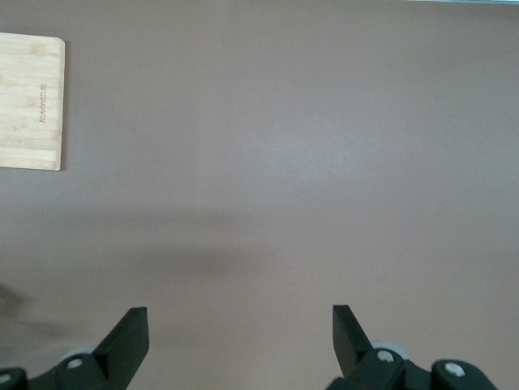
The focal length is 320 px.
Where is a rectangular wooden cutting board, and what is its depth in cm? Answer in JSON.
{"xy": [31, 60], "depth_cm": 56.7}
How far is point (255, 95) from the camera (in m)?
0.590
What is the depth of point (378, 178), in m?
0.602
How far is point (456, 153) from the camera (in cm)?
60.1
